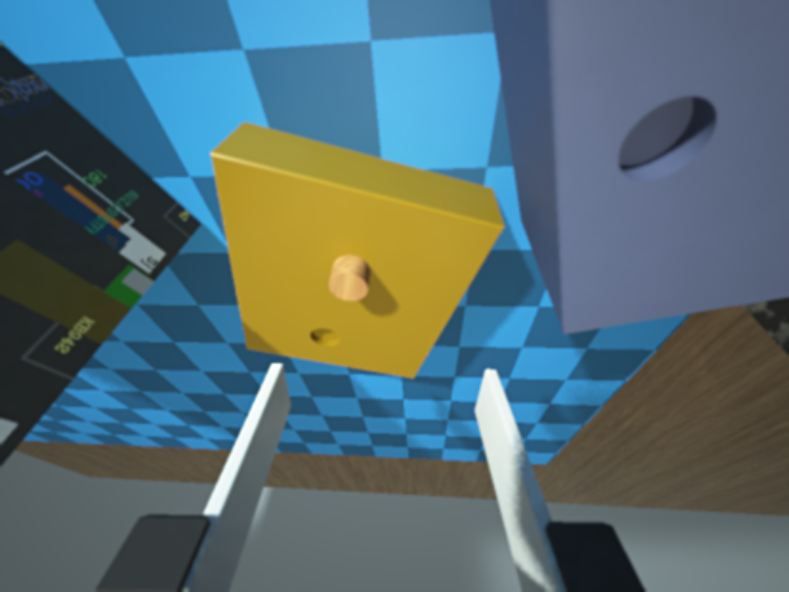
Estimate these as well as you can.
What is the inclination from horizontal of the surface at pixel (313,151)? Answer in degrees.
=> 90
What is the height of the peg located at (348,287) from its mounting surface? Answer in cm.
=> 1
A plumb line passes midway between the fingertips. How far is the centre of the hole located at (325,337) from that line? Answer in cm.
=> 4
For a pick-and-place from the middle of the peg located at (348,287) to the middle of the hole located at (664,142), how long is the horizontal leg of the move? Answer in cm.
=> 8
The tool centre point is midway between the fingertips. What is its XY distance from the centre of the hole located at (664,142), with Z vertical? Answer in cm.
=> 9
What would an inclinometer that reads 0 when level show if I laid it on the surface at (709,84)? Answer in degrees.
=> 0
